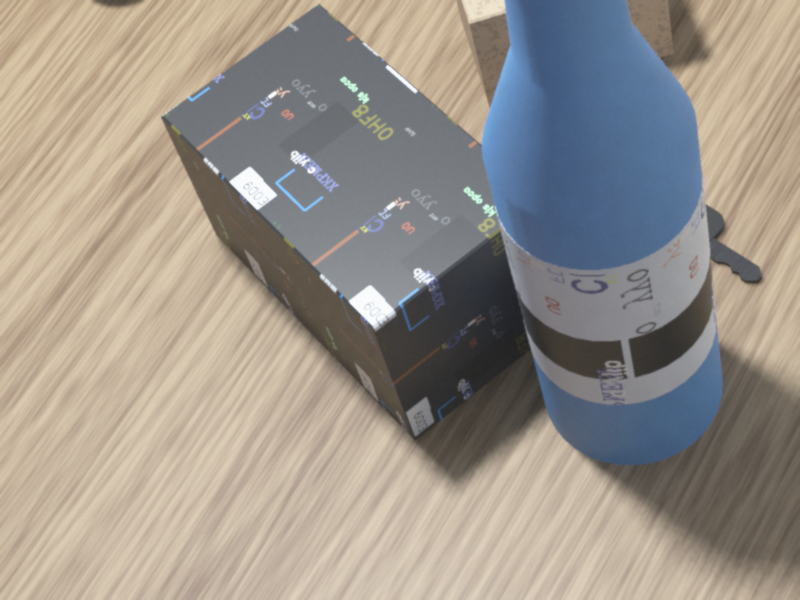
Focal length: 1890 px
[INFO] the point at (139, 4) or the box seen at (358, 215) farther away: The point at (139, 4).
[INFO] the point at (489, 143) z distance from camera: 0.520 m.
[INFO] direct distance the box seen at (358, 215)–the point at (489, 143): 0.097 m.
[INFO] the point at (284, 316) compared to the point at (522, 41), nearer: The point at (522, 41).
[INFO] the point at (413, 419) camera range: 0.632 m.
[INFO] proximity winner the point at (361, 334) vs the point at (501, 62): The point at (361, 334).
